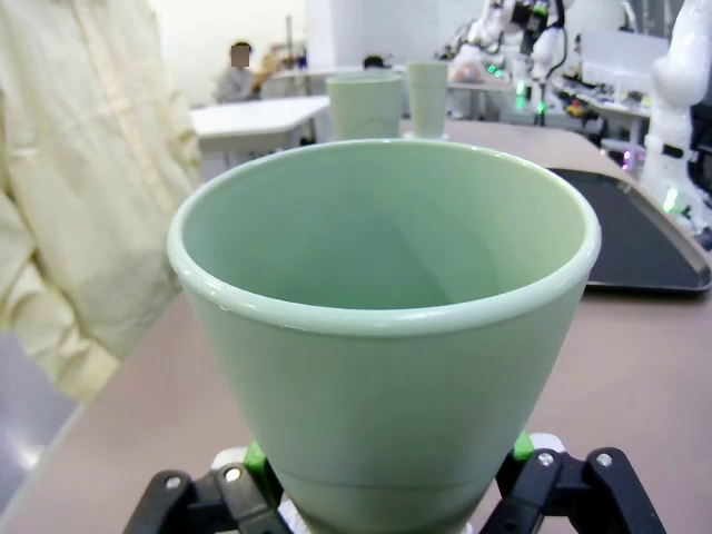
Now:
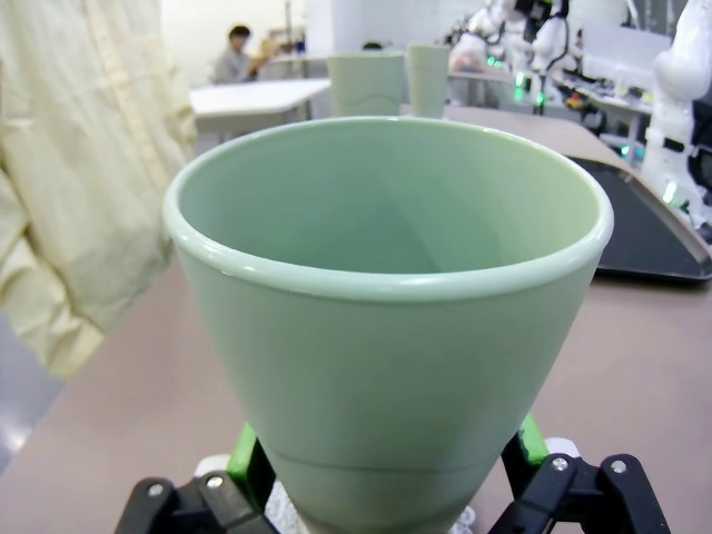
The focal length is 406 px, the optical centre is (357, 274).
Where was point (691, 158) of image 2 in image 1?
[690, 163]
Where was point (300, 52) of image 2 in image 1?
[302, 67]
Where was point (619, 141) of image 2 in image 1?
[620, 146]
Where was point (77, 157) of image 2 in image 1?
[82, 183]
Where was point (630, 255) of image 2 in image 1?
[627, 268]
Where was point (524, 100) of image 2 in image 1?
[525, 109]
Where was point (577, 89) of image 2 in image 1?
[578, 96]
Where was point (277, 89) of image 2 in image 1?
[280, 107]
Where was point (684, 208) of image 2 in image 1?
[685, 214]
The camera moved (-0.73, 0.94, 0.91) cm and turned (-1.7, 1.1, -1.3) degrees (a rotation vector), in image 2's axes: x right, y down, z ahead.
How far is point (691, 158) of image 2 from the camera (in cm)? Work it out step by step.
Same point in image 1: (690, 163)
Lens distortion: too large to triangulate
Depth by eye: about 67.2 cm
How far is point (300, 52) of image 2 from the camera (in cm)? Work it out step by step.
Same point in image 1: (302, 67)
Lens distortion: too large to triangulate
Depth by eye: about 326.4 cm
